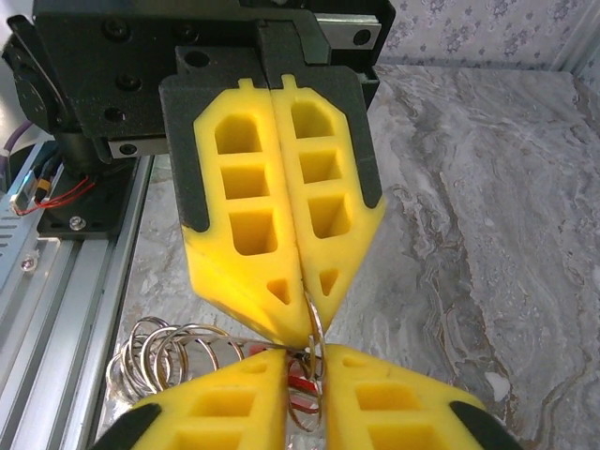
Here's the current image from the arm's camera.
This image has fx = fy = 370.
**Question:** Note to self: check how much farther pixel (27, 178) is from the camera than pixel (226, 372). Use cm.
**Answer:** 27.4 cm

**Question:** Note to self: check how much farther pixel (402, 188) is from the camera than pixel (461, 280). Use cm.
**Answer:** 7.6 cm

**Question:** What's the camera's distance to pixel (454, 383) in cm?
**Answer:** 28.0 cm

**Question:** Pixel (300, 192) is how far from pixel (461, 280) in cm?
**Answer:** 30.3 cm

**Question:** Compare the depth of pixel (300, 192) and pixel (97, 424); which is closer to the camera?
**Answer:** pixel (300, 192)

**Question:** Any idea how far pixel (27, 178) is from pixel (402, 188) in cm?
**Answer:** 38.7 cm

